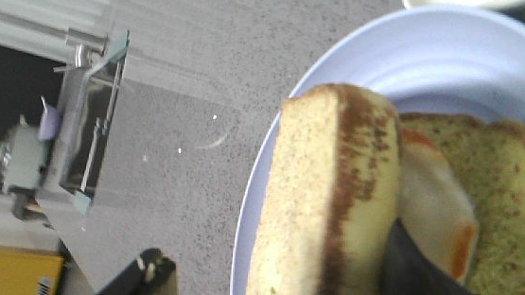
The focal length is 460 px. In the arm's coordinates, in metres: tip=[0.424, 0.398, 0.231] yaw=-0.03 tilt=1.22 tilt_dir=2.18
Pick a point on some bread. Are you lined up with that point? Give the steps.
Bread: at (505, 169)
Where the gripper would land if lowered vertically: (303, 282)
Error right in the picture ≈ 0.019 m
Error up in the picture ≈ 0.042 m
Picture right, in the arm's axes = (cos(yaw), sin(yaw)) = (cos(-0.03), sin(-0.03)) = (1.000, -0.030)
Picture up, in the arm's axes = (-sin(yaw), cos(yaw)) = (0.030, 1.000)
Move = error right × picture right + error up × picture up = 0.019 × (1.000, -0.030) + 0.042 × (0.030, 1.000) = (0.020, 0.041) m
New position = tip + move = (0.424, 0.398) + (0.020, 0.041) = (0.444, 0.439) m
Distance to move = √(0.020² + 0.041²) = 0.046 m
Lined up (within 0.02 m)? 0.046 ≥ 0.02, so no
